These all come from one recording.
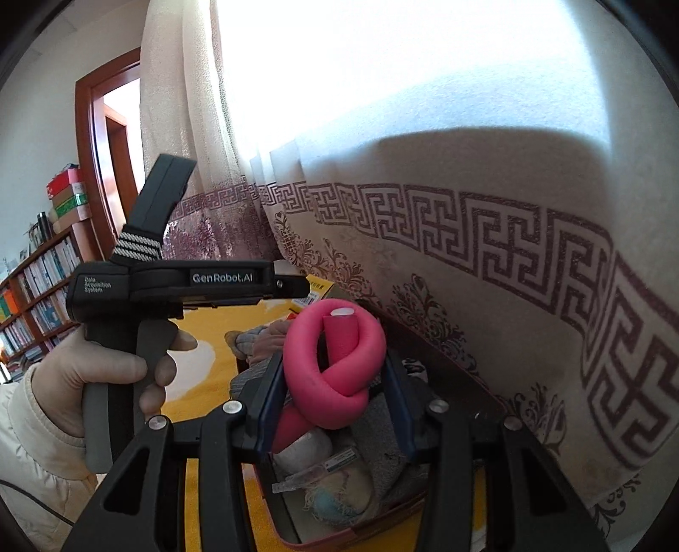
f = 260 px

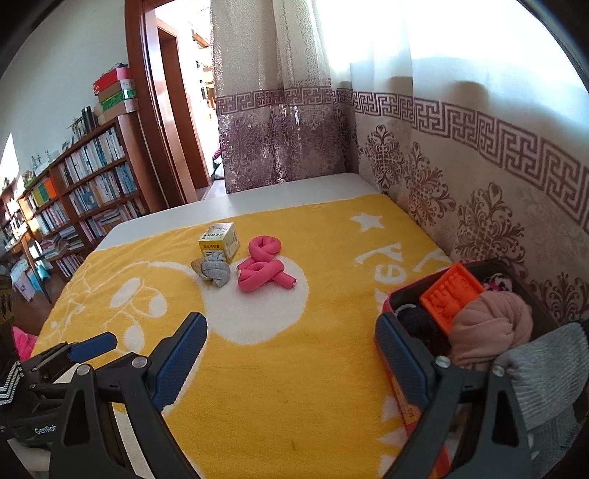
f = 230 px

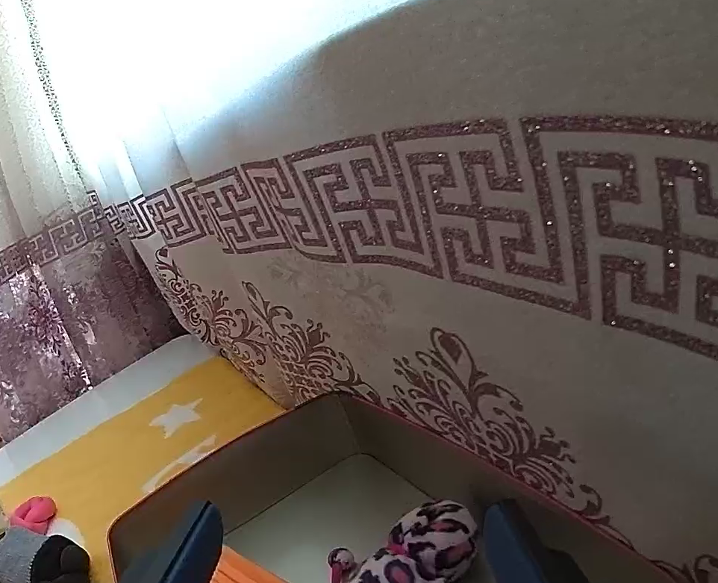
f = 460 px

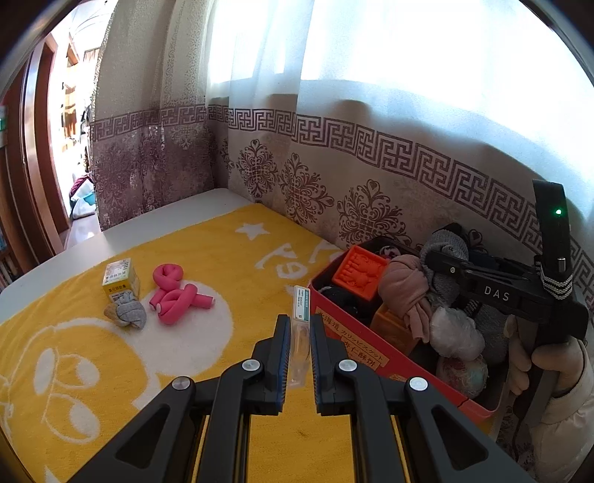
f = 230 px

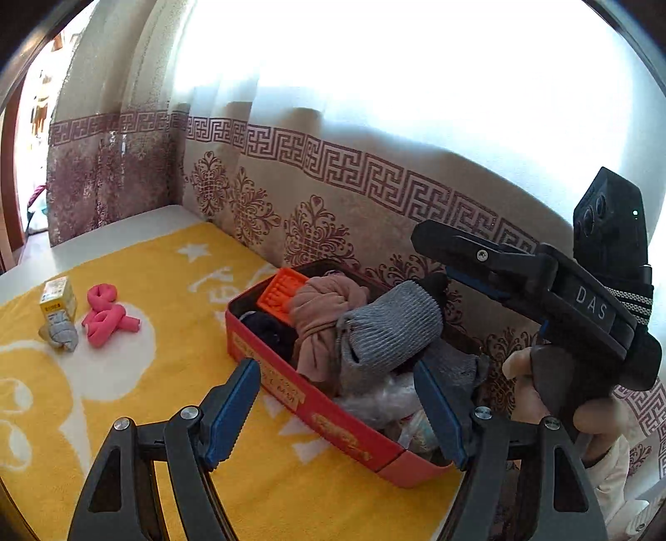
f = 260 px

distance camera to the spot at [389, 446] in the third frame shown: 268 mm
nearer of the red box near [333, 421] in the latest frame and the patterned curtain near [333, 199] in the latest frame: the red box
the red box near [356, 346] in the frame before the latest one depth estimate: 210 mm
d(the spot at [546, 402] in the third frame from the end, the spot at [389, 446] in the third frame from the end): 154 mm
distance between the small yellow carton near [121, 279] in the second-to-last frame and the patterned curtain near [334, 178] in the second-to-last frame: 354 mm
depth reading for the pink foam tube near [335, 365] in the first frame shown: 99 mm
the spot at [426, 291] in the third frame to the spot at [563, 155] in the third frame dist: 76 mm
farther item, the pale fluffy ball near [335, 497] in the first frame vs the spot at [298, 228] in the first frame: the spot at [298, 228] in the first frame
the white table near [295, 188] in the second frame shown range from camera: 549 mm
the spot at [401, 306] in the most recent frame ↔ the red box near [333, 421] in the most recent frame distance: 103 mm
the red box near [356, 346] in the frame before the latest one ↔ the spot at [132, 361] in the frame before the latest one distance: 250 mm
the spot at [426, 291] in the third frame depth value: 158 mm
